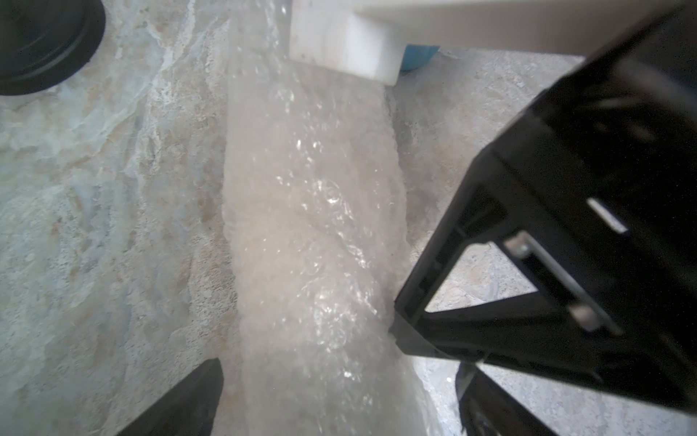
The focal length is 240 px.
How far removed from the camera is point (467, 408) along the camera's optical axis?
8.4 cm

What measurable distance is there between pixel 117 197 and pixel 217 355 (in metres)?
0.118

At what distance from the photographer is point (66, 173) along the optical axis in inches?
6.43

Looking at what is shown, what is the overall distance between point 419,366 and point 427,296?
0.261 feet

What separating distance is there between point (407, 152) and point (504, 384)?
14.8 cm

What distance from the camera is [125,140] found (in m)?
0.170

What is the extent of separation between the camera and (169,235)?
15.6 centimetres

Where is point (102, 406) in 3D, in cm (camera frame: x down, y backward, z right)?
(9.4, -13.3, -13.1)

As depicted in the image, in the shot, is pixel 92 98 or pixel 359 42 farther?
pixel 92 98

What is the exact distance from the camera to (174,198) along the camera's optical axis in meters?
0.162

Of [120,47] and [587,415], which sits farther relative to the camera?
[120,47]

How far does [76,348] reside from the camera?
0.139 meters

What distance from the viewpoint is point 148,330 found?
14.3cm

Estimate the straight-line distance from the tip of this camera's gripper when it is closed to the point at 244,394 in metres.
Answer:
0.078

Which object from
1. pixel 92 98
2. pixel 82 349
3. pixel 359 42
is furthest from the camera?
pixel 92 98

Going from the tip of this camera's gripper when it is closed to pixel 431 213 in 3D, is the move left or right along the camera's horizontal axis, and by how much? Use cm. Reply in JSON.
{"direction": "right", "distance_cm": 6.1}

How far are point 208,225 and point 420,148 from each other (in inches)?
6.08

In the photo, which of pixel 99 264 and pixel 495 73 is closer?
pixel 99 264

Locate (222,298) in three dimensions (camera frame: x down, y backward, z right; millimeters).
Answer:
(43, -148, -72)

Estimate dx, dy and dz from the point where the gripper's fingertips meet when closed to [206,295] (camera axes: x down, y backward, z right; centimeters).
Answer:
(-0.9, -5.3, -8.2)

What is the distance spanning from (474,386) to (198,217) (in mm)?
168

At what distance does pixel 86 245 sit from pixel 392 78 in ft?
0.658

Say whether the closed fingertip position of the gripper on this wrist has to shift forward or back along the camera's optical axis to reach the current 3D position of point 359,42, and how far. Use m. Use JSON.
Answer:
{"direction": "back", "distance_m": 0.029}

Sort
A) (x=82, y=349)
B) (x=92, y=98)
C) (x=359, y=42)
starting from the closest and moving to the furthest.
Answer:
1. (x=359, y=42)
2. (x=82, y=349)
3. (x=92, y=98)

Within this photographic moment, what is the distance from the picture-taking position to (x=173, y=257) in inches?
6.03

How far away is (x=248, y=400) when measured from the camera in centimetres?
13.5

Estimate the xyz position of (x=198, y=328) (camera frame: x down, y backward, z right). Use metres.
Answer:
(0.058, -0.144, -0.085)
